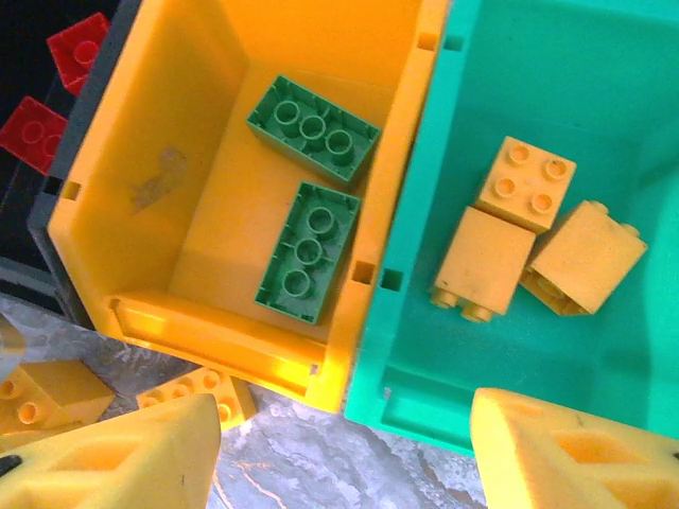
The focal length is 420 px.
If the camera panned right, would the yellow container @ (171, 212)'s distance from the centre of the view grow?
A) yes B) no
A
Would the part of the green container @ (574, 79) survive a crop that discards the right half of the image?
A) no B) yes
A
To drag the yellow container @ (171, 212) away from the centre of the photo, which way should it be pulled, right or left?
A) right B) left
B
